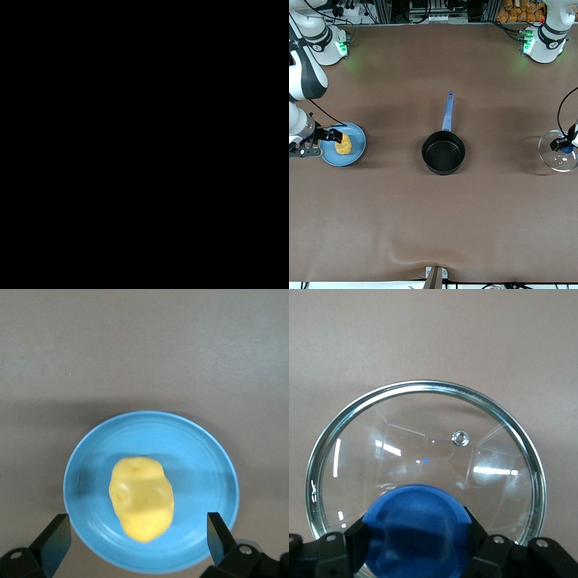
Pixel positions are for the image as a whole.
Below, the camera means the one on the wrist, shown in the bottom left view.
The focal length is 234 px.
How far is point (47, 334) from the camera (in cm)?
25.5
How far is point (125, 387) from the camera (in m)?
0.260
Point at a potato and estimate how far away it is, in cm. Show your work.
Location: (141, 496)
Endpoints: (123, 458), (160, 534)
Apparent size = √((160 − 123)² + (534 − 458)²) = 85 px
Physical size ≈ 8.7 cm
Depth = focal length × physical size ÷ apparent size = 234 × 8.7 ÷ 85 = 24.0 cm
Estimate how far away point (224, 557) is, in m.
0.103
